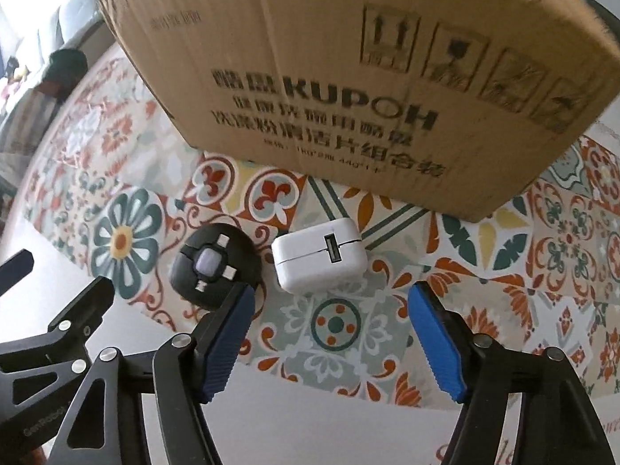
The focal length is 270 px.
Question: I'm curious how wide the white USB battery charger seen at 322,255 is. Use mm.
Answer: The real width of the white USB battery charger seen at 322,255 is roughly 30 mm.

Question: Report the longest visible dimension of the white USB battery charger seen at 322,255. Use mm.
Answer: Physically, the white USB battery charger seen at 322,255 is about 43 mm in length.

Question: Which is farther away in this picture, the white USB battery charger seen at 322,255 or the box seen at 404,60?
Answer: Between the white USB battery charger seen at 322,255 and the box seen at 404,60, the object deeper in the scene is the white USB battery charger.

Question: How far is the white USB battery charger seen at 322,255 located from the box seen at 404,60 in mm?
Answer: A straight line from the white USB battery charger seen at 322,255 to the box seen at 404,60 would be 91 mm long.

